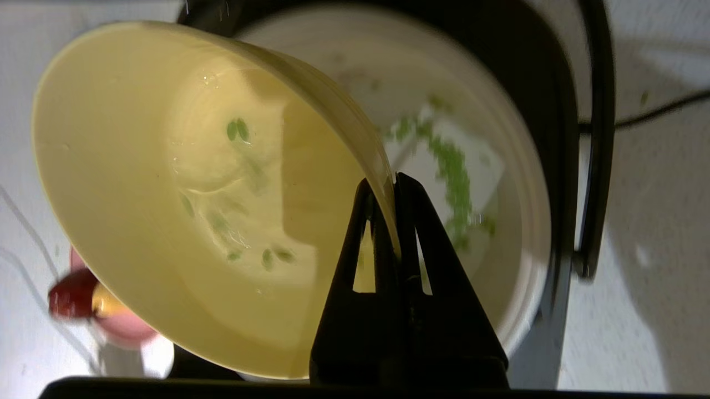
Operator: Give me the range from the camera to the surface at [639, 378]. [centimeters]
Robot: ~30 cm
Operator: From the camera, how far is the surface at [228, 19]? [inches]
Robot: ~16 in
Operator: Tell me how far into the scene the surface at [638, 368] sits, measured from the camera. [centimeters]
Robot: ~30 cm
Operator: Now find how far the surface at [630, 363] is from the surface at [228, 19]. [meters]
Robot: ~0.53 m
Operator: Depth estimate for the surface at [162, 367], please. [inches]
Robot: ~20 in
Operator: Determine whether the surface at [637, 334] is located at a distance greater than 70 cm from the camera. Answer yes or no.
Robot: no
